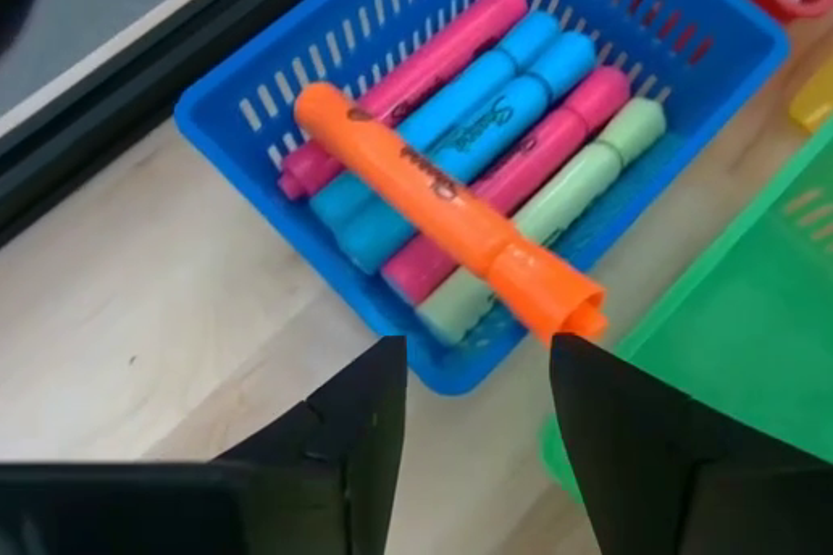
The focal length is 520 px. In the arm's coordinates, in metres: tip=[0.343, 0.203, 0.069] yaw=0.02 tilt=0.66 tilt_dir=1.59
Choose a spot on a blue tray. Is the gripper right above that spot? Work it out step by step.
Blue tray: pixel (265, 94)
Where the gripper would land: (478, 371)
Error right in the picture ≈ -0.064 m
Error up in the picture ≈ 0.089 m
Picture right, in the arm's axes = (cos(yaw), sin(yaw)) = (cos(0.02), sin(0.02)) = (1.000, 0.020)
Picture up, in the arm's axes = (-sin(yaw), cos(yaw)) = (-0.020, 1.000)
Move = error right × picture right + error up × picture up = -0.064 × (1.000, 0.020) + 0.089 × (-0.020, 1.000) = (-0.066, 0.088) m
New position = tip + move = (0.343, 0.203) + (-0.066, 0.088) = (0.277, 0.291) m
Length of the move = √((-0.066)² + 0.088²) = 0.110 m
Lined up (within 0.02 m)? 0.110 ≥ 0.02, so no
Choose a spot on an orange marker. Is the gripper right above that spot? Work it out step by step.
Orange marker: pixel (441, 200)
Where the gripper would land: (478, 371)
Error right in the picture ≈ -0.008 m
Error up in the picture ≈ 0.044 m
Picture right, in the arm's axes = (cos(yaw), sin(yaw)) = (cos(0.02), sin(0.02)) = (1.000, 0.020)
Picture up, in the arm's axes = (-sin(yaw), cos(yaw)) = (-0.020, 1.000)
Move = error right × picture right + error up × picture up = -0.008 × (1.000, 0.020) + 0.044 × (-0.020, 1.000) = (-0.009, 0.044) m
New position = tip + move = (0.343, 0.203) + (-0.009, 0.044) = (0.334, 0.247) m
Length of the move = √((-0.009)² + 0.044²) = 0.045 m
Lined up (within 0.02 m)? 0.045 ≥ 0.02, so no
